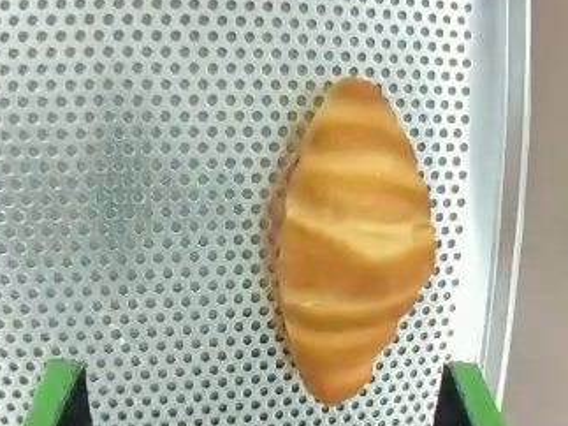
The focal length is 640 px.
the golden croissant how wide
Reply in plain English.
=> The physical width of the golden croissant comes out to 6.5 centimetres.
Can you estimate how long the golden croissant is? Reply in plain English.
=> The object referred to as the golden croissant is roughly 14.0 centimetres long.
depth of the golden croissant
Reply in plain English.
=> The estimated depth of the golden croissant from the camera is 24.7 centimetres.
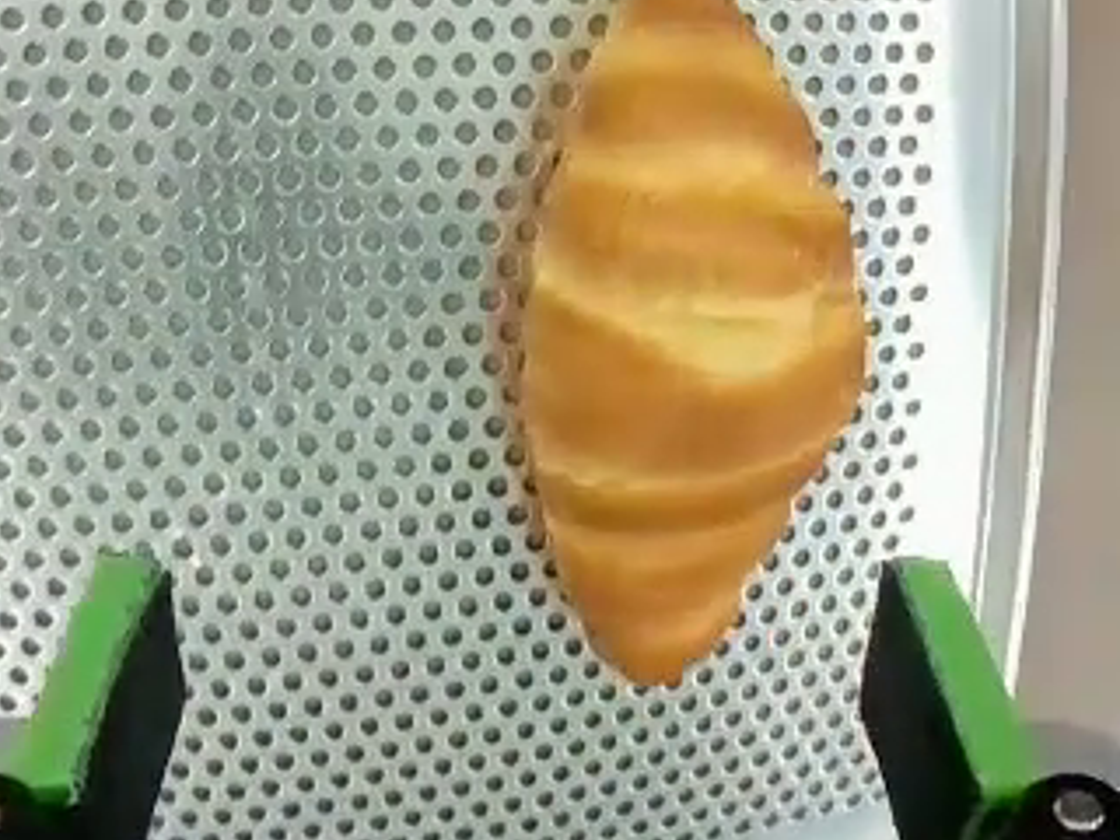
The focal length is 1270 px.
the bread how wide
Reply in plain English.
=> The physical width of the bread comes out to 6.6 centimetres.
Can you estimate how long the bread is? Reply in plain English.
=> The object referred to as the bread is roughly 13.9 centimetres long.
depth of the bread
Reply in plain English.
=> The estimated depth of the bread from the camera is 22.2 centimetres.
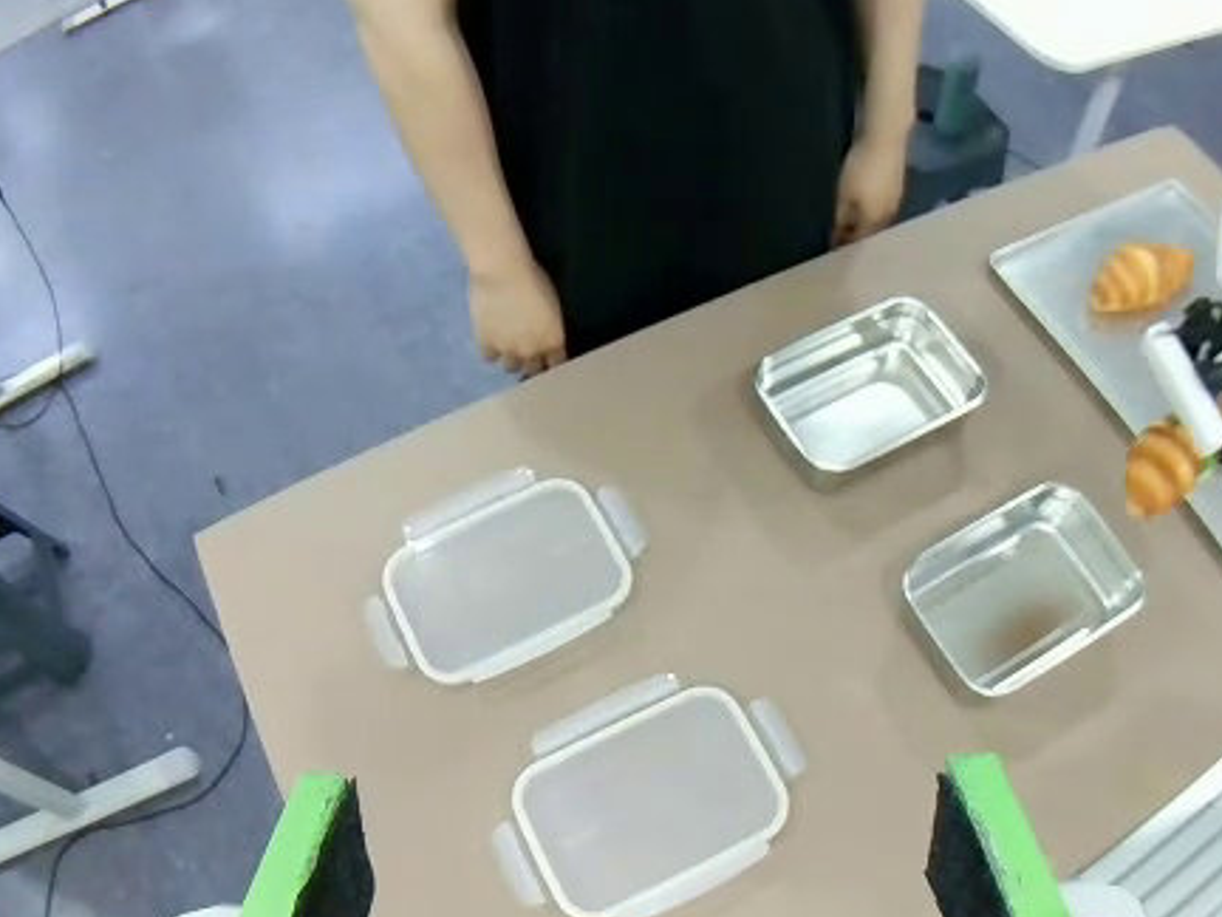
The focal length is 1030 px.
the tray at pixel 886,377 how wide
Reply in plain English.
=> The physical width of the tray at pixel 886,377 comes out to 12.3 centimetres.
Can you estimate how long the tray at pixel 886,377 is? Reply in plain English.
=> The object referred to as the tray at pixel 886,377 is roughly 17.8 centimetres long.
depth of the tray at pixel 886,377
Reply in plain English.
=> The estimated depth of the tray at pixel 886,377 from the camera is 92.4 centimetres.
